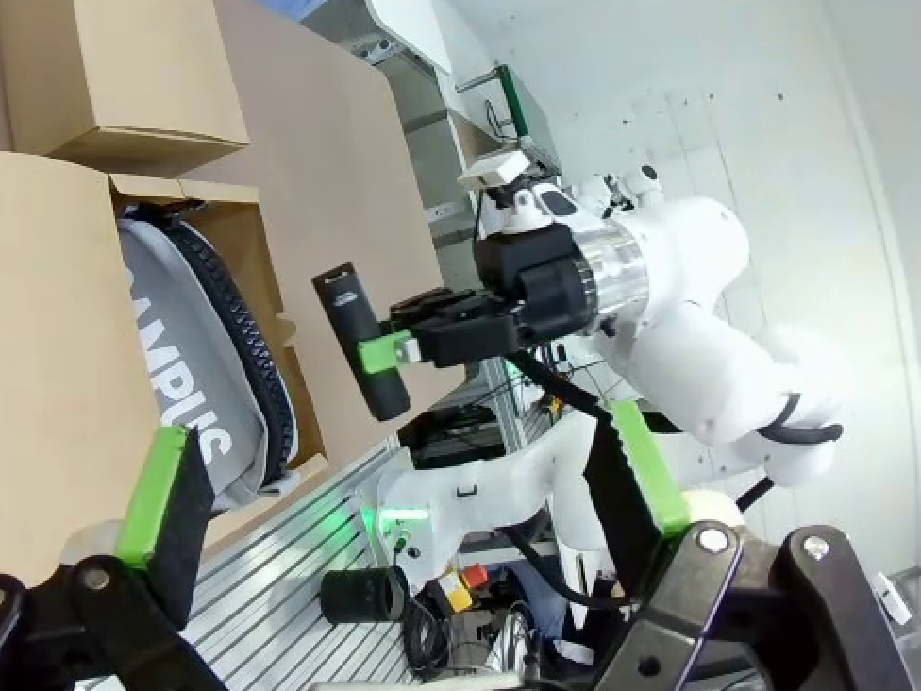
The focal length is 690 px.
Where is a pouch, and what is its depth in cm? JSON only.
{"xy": [168, 342], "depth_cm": 43.3}
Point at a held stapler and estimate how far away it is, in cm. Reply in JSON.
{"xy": [350, 308], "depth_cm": 47.2}
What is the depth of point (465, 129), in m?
2.12
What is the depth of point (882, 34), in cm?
243.3
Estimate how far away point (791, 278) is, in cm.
293.1
